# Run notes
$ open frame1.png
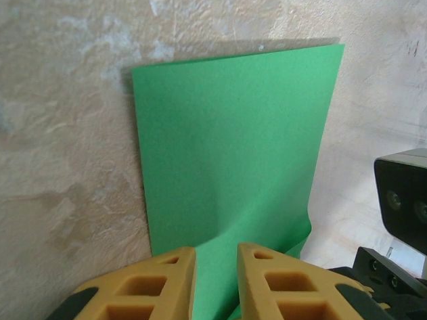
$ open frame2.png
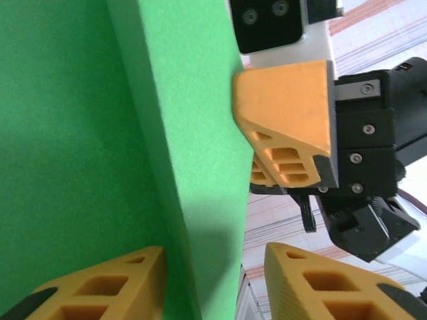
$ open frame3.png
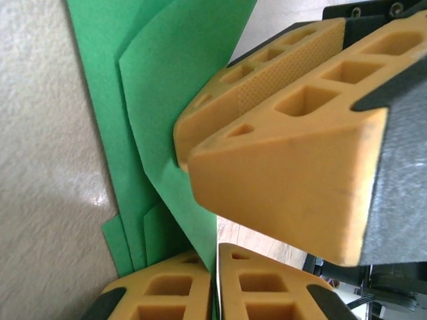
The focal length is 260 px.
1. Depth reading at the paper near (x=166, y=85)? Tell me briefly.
Maybe 72 millimeters.
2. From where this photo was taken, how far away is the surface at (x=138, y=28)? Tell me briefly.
The surface at (x=138, y=28) sits about 64 millimeters away.
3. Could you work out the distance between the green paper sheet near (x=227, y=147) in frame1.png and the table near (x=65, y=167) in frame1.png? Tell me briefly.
Estimated: 48 millimeters.
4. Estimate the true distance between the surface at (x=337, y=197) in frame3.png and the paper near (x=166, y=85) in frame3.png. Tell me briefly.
Close to 50 millimeters.
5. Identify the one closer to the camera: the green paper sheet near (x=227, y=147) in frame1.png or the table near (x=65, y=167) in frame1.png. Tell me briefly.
The table is the nearer one.
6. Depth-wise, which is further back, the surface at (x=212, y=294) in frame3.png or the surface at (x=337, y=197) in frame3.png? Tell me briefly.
The surface at (x=212, y=294) in frame3.png is farther.
